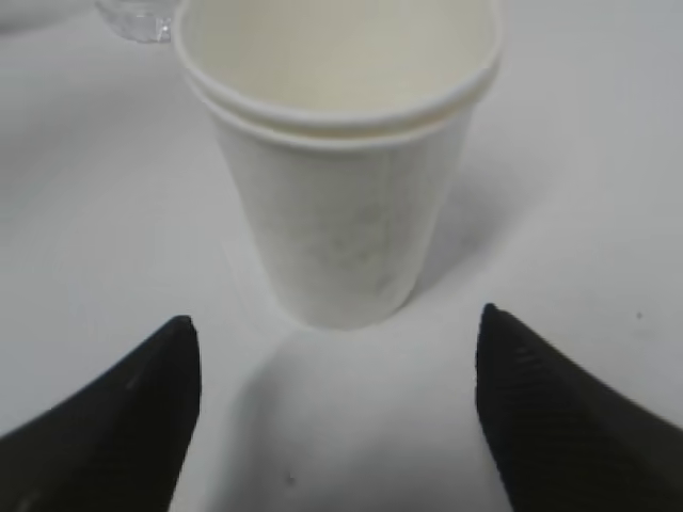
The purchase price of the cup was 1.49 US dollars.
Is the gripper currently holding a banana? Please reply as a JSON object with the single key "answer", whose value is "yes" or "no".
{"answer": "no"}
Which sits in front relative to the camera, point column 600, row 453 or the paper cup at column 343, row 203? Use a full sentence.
From the camera's viewpoint, the closer of point column 600, row 453 and the paper cup at column 343, row 203 is point column 600, row 453.
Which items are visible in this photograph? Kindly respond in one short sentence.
A white cup, two dark gripper fingers and part of a clear, transparent object are visible on a pale surface.
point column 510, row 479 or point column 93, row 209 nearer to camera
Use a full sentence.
Comparing how far point column 510, row 479 and point column 93, row 209 are from the camera, the nearer is point column 510, row 479.
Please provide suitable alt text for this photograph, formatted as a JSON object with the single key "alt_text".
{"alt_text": "A plain white cup standing upright on a pale surface between two dark gripper fingers."}
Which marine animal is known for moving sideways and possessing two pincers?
The crab
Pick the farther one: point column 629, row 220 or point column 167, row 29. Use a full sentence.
Ranking point column 629, row 220 and point column 167, row 29 by depth, the farther comes out as point column 167, row 29.
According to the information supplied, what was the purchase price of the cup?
1.49 US dollars
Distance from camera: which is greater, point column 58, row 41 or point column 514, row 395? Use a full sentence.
Of point column 58, row 41 and point column 514, row 395, the camera is farther from point column 58, row 41.
